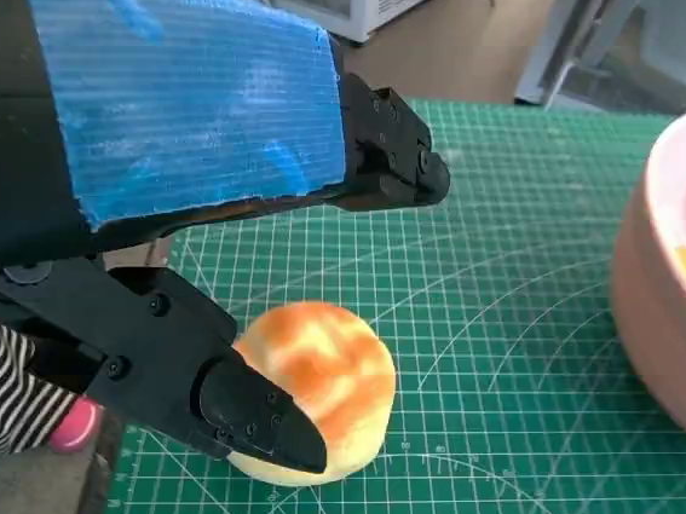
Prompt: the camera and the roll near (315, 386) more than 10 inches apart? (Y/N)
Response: N.

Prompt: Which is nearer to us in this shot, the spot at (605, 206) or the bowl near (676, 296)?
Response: The bowl near (676, 296).

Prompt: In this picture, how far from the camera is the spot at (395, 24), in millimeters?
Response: 1583 millimeters.

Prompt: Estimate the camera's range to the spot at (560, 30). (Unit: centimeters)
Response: 112.1 centimeters.

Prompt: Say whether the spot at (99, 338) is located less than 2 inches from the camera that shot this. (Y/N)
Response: N.

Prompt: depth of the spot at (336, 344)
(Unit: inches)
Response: 7.0 inches.

